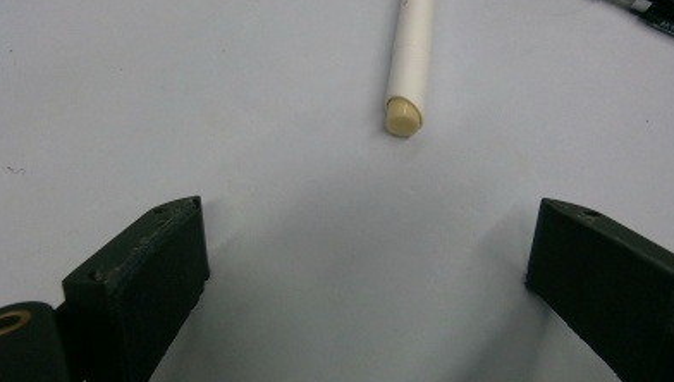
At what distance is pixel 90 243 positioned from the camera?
106mm

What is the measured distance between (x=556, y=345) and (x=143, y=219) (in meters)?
0.104

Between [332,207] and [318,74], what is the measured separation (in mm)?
51

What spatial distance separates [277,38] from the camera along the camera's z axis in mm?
140

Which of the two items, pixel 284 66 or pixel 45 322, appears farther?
pixel 284 66

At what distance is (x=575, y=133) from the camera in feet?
0.407

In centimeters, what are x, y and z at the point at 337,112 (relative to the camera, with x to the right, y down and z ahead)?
(0.0, -2.6, 12.6)

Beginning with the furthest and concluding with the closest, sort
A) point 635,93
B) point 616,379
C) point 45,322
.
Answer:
point 635,93
point 616,379
point 45,322

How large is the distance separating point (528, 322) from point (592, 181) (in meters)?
0.051

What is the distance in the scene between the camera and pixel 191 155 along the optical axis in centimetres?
11.8

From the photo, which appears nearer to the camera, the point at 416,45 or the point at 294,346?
the point at 294,346

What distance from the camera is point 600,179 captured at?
117mm

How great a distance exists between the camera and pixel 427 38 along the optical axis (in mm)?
133

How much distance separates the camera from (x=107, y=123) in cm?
12.3

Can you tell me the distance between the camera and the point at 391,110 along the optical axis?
0.387 ft

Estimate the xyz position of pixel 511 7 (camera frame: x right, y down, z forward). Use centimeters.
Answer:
(7.0, -7.4, 15.0)

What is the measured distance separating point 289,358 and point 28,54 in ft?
0.470

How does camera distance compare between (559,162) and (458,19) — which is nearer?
(559,162)

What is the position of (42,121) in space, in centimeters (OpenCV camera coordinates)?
(-9.8, -2.3, 12.3)

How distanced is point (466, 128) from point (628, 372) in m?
0.080

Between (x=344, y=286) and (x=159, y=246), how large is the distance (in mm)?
51

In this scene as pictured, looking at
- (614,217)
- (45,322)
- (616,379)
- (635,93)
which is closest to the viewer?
(45,322)

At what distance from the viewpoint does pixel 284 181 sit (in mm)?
115
